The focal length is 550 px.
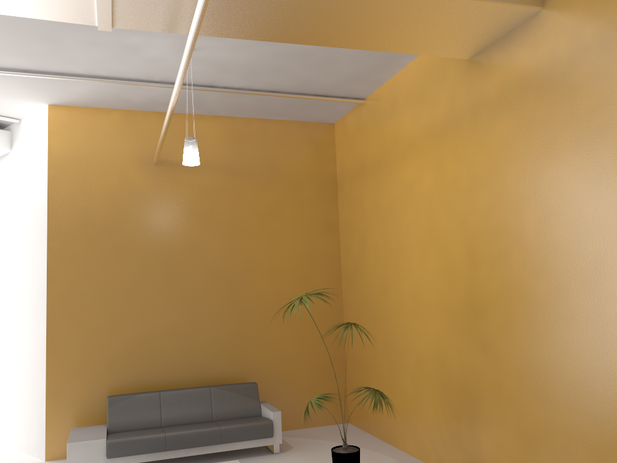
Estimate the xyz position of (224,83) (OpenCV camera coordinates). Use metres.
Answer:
(-1.03, -1.81, 6.75)

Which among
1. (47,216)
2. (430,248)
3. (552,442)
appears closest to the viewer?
(552,442)

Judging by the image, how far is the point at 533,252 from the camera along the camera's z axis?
4.53m

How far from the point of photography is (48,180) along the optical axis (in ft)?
23.3

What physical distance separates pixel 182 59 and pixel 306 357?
4.92 m

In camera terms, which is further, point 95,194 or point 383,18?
point 95,194

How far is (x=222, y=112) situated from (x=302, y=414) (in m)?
4.43

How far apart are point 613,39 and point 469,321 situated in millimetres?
2722

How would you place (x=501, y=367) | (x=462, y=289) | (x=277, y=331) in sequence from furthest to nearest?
1. (x=277, y=331)
2. (x=462, y=289)
3. (x=501, y=367)

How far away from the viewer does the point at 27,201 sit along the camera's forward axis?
7462 mm

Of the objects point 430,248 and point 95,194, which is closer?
point 430,248

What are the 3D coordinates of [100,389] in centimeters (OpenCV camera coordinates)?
(-265, 202, 703)

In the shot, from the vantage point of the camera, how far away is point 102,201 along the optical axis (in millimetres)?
7299

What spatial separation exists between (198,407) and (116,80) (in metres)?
4.11

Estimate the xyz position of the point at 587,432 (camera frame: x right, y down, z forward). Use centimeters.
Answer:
(202, 146, 402)

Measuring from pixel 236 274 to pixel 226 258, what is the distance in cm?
27

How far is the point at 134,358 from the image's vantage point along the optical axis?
23.6ft

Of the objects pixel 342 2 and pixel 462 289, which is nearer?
pixel 342 2

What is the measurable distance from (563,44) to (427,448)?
4.26m

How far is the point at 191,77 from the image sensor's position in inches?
257

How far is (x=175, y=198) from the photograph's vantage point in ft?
25.0

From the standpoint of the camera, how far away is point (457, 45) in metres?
5.00

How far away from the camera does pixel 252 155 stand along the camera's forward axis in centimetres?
806
